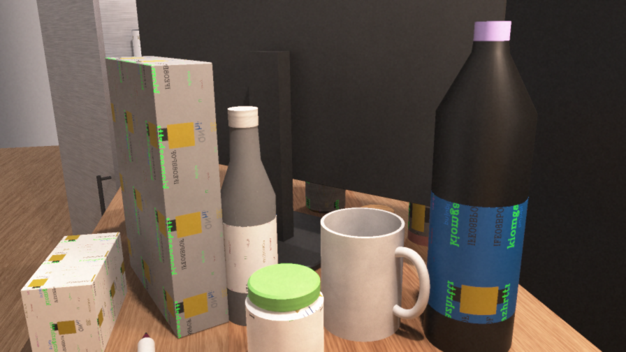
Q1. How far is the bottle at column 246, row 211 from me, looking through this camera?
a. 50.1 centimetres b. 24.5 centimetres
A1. a

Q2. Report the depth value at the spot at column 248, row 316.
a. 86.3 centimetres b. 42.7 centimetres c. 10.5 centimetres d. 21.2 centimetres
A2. b

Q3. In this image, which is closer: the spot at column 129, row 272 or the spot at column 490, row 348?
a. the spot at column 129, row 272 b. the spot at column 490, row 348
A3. b

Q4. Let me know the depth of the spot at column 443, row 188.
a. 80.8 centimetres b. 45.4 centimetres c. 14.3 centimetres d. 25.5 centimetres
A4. b

